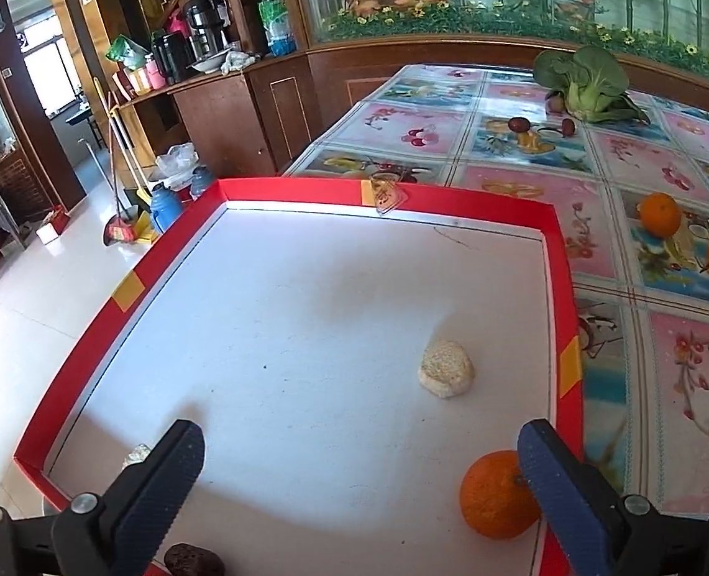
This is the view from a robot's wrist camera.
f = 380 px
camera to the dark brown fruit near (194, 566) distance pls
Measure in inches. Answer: 4.3 in.
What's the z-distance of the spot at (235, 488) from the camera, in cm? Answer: 14.5 cm.
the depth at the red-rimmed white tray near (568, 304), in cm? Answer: 17.1 cm.
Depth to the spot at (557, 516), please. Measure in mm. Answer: 71 mm.
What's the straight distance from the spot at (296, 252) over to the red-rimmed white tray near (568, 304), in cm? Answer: 17.4 cm.
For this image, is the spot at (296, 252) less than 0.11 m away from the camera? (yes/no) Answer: No.
